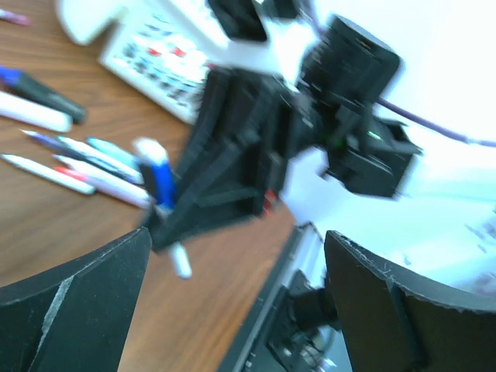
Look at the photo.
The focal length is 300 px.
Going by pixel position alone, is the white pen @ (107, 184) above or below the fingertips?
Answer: Above.
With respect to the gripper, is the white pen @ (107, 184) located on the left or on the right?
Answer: Left!
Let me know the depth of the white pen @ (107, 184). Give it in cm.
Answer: About 34 cm.
